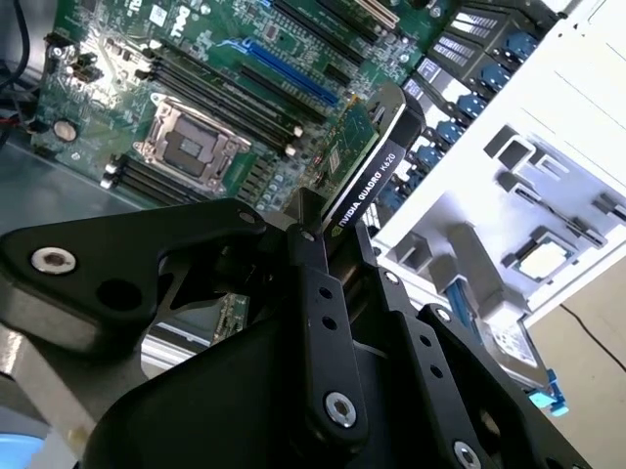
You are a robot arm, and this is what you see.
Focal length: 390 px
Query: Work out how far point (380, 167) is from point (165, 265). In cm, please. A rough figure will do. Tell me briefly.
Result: Looks like 8 centimeters.
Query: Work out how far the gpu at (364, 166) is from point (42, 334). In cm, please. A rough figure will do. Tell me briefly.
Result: Looks like 10 centimeters.
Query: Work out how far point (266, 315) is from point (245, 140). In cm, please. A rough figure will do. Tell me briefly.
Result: Looks like 31 centimeters.
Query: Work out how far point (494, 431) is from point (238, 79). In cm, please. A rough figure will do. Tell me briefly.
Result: Looks like 34 centimeters.
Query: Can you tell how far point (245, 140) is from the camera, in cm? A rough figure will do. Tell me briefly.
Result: It's about 38 centimeters away.
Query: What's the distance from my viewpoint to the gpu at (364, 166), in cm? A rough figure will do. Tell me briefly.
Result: Maybe 13 centimeters.
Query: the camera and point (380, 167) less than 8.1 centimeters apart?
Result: no
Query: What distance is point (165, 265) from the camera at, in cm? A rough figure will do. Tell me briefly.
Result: I'd say 8 centimeters.
